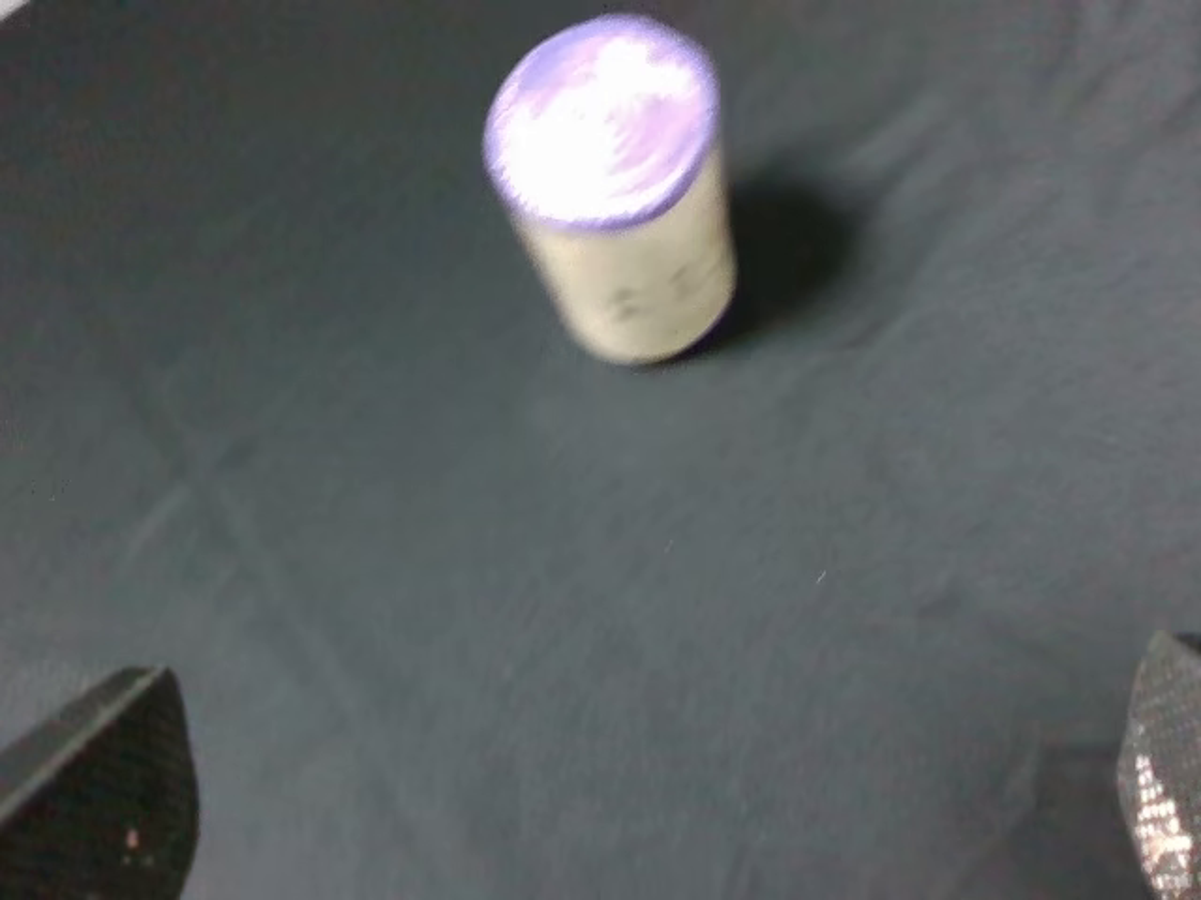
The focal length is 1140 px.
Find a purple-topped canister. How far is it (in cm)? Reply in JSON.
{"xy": [620, 188], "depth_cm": 31.9}
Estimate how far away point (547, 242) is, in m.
0.341
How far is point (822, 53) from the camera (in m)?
0.452
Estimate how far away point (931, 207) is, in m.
0.425
